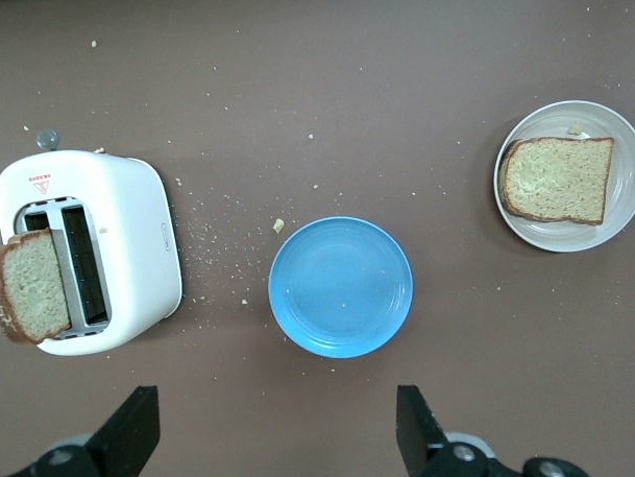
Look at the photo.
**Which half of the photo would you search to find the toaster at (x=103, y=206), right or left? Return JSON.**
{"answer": "left"}

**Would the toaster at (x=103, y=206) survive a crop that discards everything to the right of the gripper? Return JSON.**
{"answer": "yes"}

